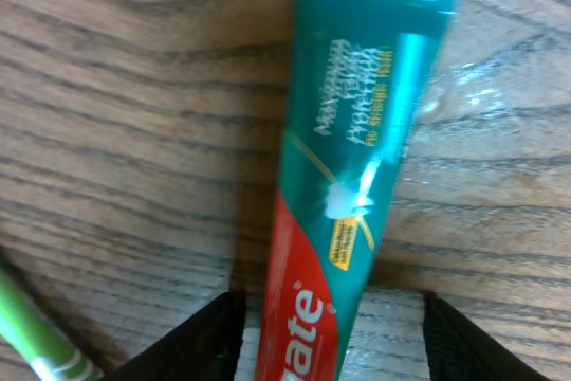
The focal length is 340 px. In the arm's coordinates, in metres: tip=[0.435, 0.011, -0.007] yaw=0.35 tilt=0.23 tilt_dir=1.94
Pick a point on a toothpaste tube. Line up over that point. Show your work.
Toothpaste tube: pixel (368, 41)
Where the gripper would land: (329, 312)
Offset right in the image ≈ 0.007 m
Offset up in the image ≈ 0.068 m
Image right, in the arm's axes = (cos(yaw), sin(yaw)) = (cos(0.35), sin(0.35)) = (0.939, 0.343)
Image up, in the arm's axes = (-sin(yaw), cos(yaw)) = (-0.343, 0.939)
Move = offset right * image right + offset up * image up = 0.007 * (0.939, 0.343) + 0.068 * (-0.343, 0.939) = (-0.017, 0.066) m
New position = tip + move = (0.435, 0.011) + (-0.017, 0.066) = (0.418, 0.077) m
Length of the move = sqrt((-0.017)^2 + 0.066^2) = 0.068 m
Lined up to begin with (within 0.02 m)? 0.068 >= 0.02, so no
